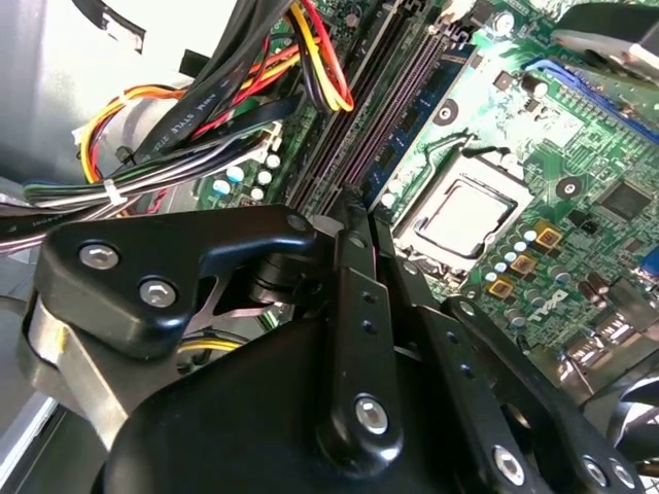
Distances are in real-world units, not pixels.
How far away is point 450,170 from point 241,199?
0.097 metres

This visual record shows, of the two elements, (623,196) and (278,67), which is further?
(623,196)

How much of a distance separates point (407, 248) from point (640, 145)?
4.50 inches

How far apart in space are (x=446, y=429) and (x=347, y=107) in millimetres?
86

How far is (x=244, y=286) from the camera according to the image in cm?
11.0

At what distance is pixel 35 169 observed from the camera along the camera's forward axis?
21.0 centimetres

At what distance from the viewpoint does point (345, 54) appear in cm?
15.8

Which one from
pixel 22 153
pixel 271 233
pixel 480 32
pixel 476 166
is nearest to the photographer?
pixel 271 233

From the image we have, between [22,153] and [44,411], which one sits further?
[22,153]

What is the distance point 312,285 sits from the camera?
106mm

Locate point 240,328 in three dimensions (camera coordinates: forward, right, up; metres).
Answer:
(0.233, -0.050, -0.048)

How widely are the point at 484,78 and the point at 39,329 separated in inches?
6.73

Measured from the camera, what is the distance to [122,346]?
0.223 ft

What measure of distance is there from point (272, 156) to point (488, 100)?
94 mm

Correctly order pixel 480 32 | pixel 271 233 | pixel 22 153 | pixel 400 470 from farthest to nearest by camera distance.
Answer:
1. pixel 22 153
2. pixel 480 32
3. pixel 271 233
4. pixel 400 470

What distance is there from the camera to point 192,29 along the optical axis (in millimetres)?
119

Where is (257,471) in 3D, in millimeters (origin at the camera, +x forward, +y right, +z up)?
(56, -10, -31)

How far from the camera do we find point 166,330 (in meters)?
0.068

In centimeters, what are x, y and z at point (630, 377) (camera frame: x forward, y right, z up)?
(19.1, 14.4, -6.3)

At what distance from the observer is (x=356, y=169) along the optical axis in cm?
18.3

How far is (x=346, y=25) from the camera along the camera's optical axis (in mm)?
152

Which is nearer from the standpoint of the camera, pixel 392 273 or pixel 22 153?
pixel 392 273

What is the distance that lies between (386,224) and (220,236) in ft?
0.240
